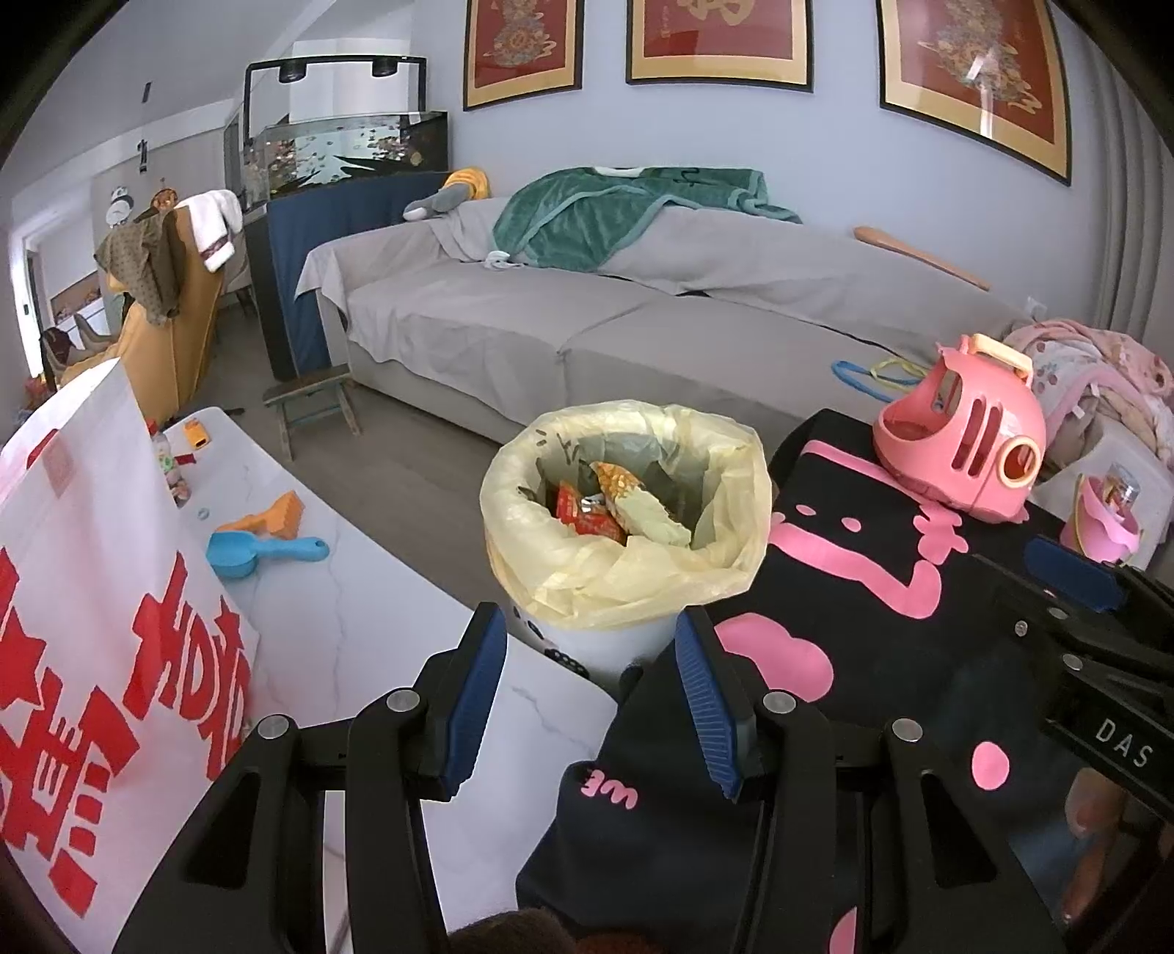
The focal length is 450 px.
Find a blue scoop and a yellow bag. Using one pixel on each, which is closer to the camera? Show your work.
Blue scoop: at (234, 551), depth ≈ 41.1 cm
Yellow bag: at (572, 581), depth ≈ 29.2 cm
Depths: 29.2 < 41.1
Closer to the camera: yellow bag
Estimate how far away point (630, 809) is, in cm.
18.4
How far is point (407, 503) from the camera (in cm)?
114.3
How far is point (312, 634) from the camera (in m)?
0.373
